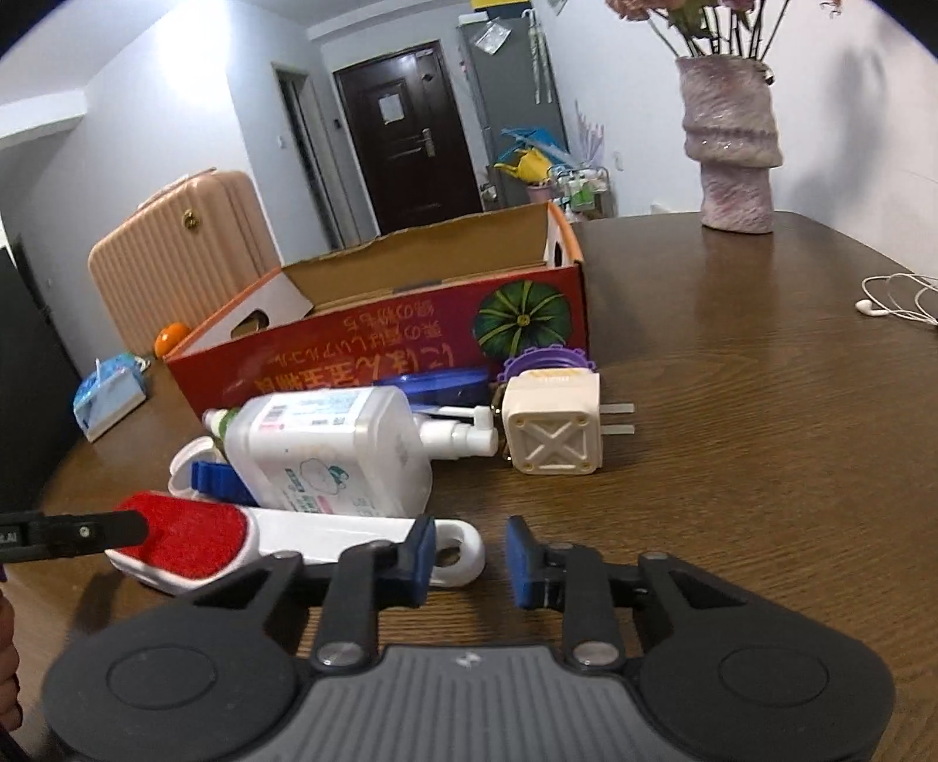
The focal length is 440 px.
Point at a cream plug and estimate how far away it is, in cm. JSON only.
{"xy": [554, 422], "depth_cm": 18.6}
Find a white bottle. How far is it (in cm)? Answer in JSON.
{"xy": [329, 452], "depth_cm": 16.4}
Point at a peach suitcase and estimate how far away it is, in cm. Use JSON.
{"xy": [182, 264], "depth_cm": 50.2}
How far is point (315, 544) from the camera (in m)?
0.172
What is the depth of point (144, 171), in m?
2.035
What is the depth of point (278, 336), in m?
0.268
